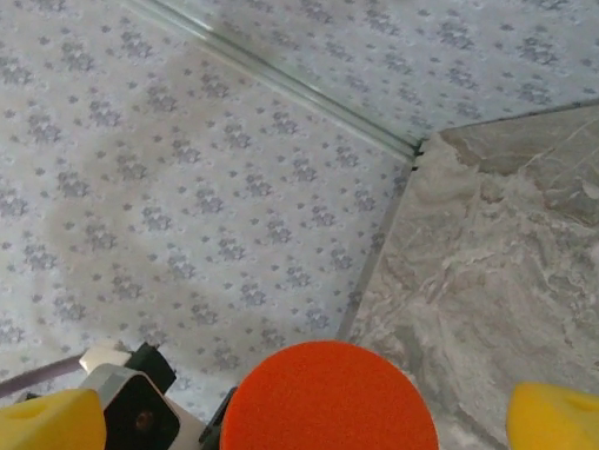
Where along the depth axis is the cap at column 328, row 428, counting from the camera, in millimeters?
It's 104mm away.
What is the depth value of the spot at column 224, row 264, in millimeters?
Estimated at 766mm.
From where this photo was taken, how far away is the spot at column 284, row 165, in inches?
I'd say 31.3in.
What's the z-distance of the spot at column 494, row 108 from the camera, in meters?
Estimated at 0.625m.
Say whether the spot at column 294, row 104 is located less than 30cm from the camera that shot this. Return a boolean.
false
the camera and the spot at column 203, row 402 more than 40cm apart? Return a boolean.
true
